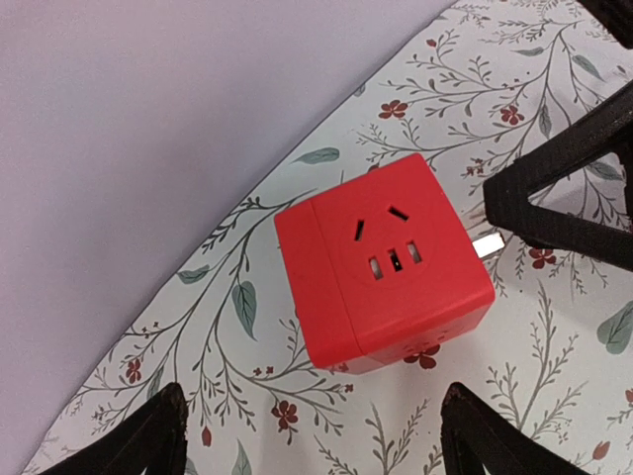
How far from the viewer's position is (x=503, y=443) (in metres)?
0.058

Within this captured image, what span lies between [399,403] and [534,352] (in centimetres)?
6.4

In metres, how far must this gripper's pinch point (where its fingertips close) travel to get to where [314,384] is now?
0.058

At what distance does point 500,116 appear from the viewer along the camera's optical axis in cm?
17.4

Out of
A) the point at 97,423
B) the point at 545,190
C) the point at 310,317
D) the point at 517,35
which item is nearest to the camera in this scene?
the point at 310,317

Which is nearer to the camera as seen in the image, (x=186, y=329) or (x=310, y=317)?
(x=310, y=317)

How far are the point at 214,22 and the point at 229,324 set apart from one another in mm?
158

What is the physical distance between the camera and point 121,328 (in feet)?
0.659

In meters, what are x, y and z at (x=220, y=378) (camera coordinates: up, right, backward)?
(-0.078, -0.050, -0.164)

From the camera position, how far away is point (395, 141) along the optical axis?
0.627ft

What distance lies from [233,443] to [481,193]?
0.181 meters

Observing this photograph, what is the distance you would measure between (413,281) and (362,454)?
90 mm

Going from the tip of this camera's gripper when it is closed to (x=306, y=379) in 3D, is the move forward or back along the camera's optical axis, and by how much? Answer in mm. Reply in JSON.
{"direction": "forward", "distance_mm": 57}

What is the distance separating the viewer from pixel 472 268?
0.295 feet

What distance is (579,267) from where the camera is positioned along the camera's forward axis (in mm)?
125

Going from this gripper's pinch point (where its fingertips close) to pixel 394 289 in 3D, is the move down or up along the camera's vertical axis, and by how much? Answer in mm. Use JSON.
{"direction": "up", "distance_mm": 36}

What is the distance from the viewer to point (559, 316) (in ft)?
0.396

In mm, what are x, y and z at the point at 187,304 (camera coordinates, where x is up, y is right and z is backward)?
(-43, -76, -192)

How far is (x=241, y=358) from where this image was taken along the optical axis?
0.165m

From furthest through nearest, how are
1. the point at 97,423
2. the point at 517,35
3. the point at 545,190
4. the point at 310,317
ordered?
the point at 517,35 → the point at 97,423 → the point at 545,190 → the point at 310,317

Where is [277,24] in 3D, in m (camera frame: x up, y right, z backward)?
(0.115, -0.020, -0.161)

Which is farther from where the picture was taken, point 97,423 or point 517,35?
point 517,35

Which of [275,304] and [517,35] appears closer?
[275,304]

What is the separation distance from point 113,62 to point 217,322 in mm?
144

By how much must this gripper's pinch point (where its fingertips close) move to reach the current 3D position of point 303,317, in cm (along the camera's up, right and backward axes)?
(2.7, -0.3, -0.8)

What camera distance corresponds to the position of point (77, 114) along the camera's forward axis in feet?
0.391

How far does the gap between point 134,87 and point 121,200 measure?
6.0cm
